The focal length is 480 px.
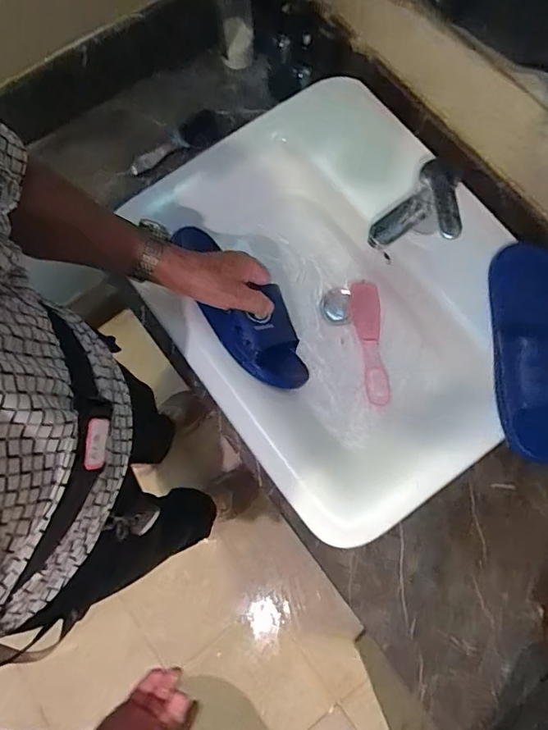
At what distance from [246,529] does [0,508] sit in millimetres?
1085

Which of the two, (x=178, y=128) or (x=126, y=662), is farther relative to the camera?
(x=126, y=662)

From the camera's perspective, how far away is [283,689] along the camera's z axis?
121.3 cm

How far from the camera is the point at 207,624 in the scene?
4.201 ft

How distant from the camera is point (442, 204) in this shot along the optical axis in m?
0.532

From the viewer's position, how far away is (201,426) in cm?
133.5

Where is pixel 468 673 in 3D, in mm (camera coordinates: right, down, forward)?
(241, 383, 598)

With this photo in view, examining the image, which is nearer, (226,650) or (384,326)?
(384,326)

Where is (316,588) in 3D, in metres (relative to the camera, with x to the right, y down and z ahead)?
(0.112, 0.593, 1.278)

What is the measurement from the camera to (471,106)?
0.775 meters

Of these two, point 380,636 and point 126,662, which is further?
point 126,662

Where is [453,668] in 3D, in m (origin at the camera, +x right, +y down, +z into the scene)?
(0.224, 0.379, 0.603)

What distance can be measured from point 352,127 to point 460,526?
563 millimetres

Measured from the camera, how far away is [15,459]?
0.959ft

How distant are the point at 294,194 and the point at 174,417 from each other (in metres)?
0.796

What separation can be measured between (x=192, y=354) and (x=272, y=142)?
0.324 m

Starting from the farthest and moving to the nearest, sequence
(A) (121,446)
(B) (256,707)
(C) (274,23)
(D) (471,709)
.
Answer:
(B) (256,707)
(C) (274,23)
(D) (471,709)
(A) (121,446)

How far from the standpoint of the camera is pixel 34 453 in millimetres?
306

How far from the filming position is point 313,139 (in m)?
0.677

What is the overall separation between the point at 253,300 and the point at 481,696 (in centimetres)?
55.9

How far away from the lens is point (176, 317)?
59.9 cm

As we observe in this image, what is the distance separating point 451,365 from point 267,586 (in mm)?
925

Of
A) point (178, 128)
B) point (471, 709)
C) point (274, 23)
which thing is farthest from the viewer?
point (178, 128)
